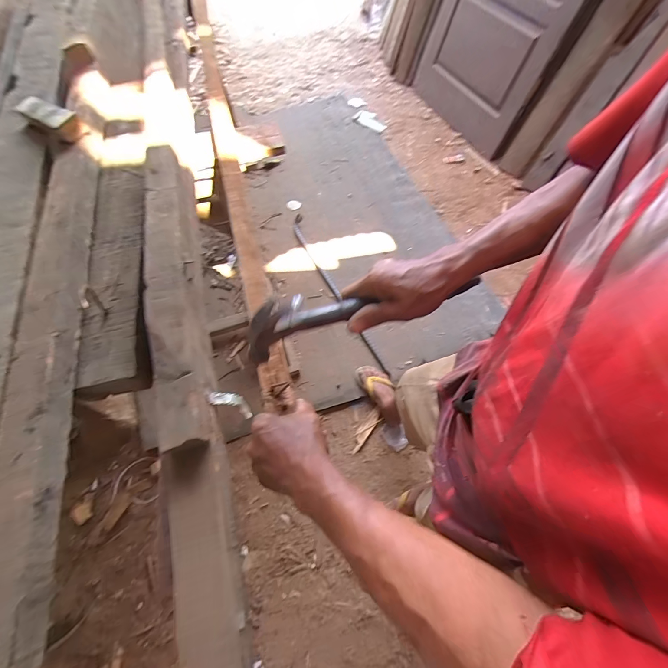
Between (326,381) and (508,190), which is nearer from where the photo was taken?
(326,381)

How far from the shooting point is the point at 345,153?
1927 millimetres

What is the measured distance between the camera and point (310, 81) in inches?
91.19

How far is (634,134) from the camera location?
0.784ft

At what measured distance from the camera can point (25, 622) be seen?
0.324m

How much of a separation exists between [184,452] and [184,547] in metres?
0.097

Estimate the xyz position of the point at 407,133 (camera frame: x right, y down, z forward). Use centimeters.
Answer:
(44.8, -122.2, 204.8)

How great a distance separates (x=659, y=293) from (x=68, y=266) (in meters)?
0.652

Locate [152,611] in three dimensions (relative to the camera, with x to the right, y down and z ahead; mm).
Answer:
(-523, 800, 969)

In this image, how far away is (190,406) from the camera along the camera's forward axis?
0.394 m

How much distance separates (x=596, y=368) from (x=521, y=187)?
1920 millimetres

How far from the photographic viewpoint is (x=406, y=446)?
1.191m

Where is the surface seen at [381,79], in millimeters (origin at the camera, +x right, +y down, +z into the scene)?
(333, -1784, 2354)

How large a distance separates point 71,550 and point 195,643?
3.460ft

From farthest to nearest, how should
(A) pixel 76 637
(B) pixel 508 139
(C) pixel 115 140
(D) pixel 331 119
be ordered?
1. (D) pixel 331 119
2. (B) pixel 508 139
3. (A) pixel 76 637
4. (C) pixel 115 140

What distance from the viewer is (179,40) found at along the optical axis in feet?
2.782

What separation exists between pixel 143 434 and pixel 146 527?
0.287m

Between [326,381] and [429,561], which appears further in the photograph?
[326,381]

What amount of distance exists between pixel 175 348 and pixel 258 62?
2.655 metres

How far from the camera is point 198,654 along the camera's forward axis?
0.320 m

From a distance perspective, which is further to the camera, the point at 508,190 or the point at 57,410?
the point at 508,190

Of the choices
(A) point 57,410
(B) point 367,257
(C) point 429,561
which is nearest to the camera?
(C) point 429,561

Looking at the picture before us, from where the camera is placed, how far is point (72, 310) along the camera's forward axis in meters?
0.480
